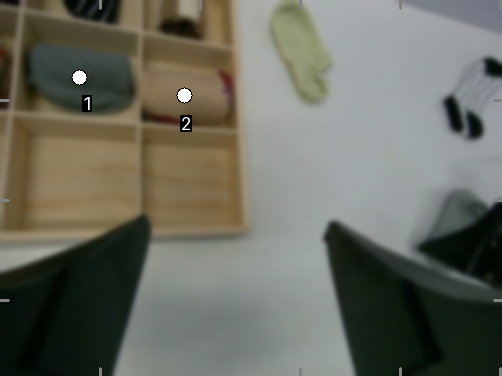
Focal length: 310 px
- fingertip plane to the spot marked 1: 20.4 cm
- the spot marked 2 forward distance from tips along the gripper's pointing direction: 20.3 cm
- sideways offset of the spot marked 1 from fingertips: 17.2 cm to the left
